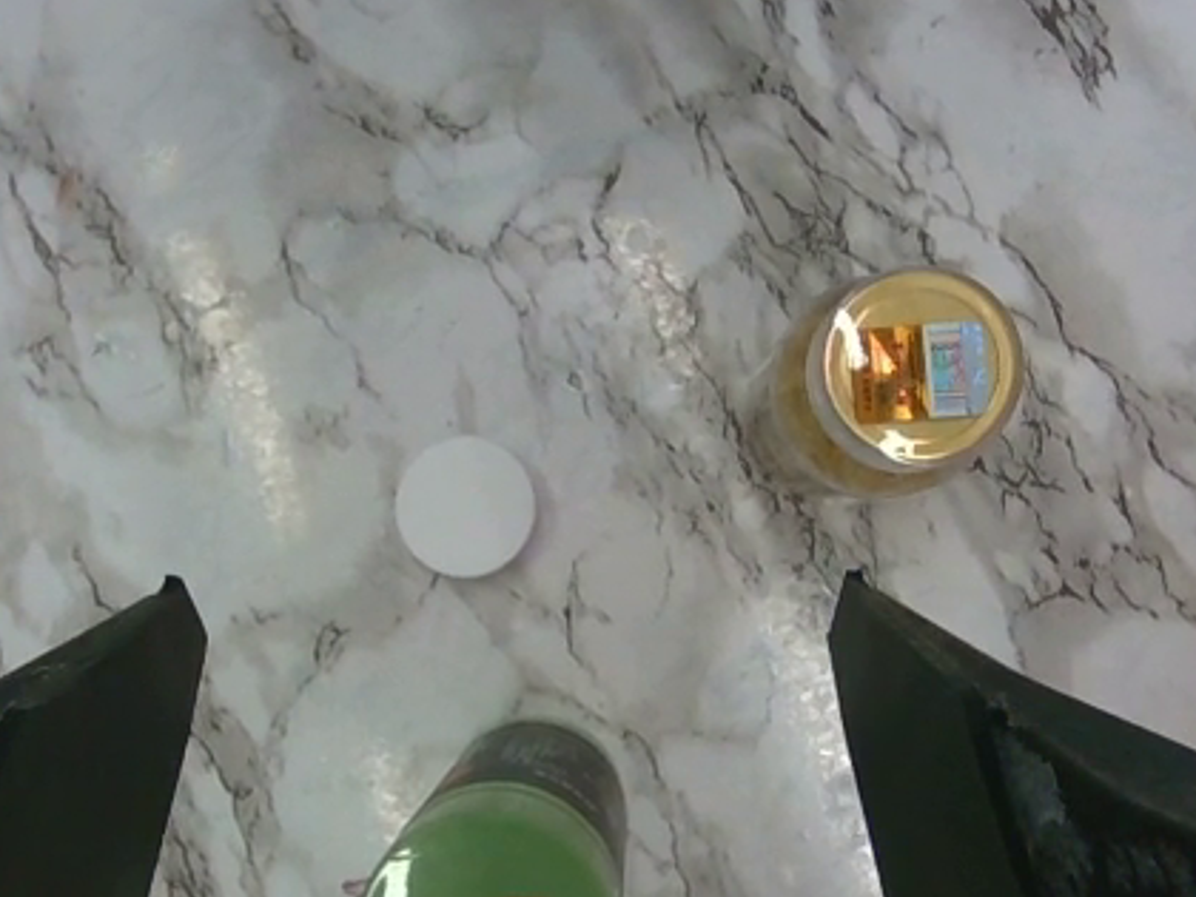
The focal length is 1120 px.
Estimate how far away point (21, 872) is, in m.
0.101
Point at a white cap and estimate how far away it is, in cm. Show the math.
Pixel: (465, 491)
Edges: (465, 437), (465, 576)
Apparent span = 576 - 437 = 139 px
Actual span ≈ 3.8 cm
Depth = focal length × actual span / apparent span = 1120 × 3.8 / 139 = 30.6 cm
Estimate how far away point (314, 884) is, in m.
0.314
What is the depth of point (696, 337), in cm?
31.3
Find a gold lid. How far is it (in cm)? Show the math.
Pixel: (921, 357)
Edges: (812, 370), (1020, 370)
Apparent span = 1020 - 812 = 208 px
Actual span ≈ 3.9 cm
Depth = focal length × actual span / apparent span = 1120 × 3.9 / 208 = 21.0 cm
